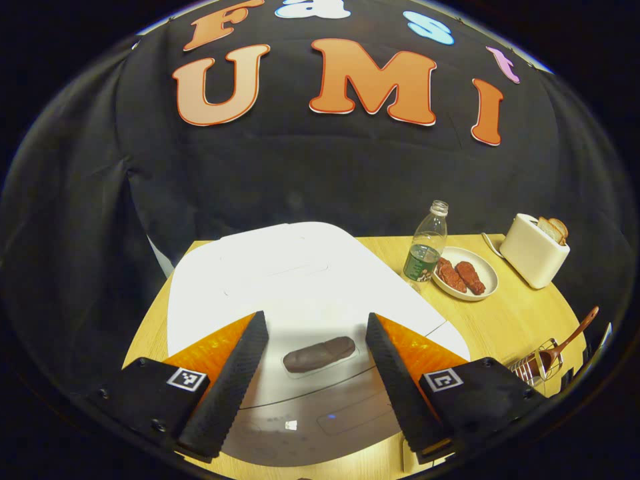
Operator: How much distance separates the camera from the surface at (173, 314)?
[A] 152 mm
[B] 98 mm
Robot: A
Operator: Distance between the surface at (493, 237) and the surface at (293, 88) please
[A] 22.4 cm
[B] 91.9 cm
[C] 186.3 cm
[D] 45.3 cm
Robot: B
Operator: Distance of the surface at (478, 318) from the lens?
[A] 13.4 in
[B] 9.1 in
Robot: A
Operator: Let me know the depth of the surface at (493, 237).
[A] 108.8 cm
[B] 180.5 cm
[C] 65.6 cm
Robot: C
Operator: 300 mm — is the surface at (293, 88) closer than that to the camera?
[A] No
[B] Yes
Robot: A
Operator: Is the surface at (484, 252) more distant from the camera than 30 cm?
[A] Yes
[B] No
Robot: A
